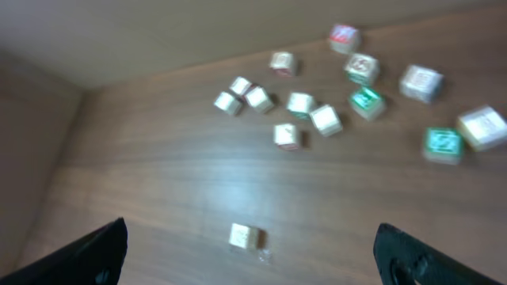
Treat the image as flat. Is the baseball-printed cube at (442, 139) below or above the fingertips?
above
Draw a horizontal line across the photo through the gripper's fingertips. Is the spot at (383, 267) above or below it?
below
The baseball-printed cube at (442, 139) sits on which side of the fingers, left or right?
right
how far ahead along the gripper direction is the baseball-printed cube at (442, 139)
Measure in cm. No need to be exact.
around 20cm
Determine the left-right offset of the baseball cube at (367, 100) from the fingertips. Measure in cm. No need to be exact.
right: 16cm
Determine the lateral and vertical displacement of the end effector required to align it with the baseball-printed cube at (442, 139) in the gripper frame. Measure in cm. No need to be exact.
right: 22cm and down: 5cm
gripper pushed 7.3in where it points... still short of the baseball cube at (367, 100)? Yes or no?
yes
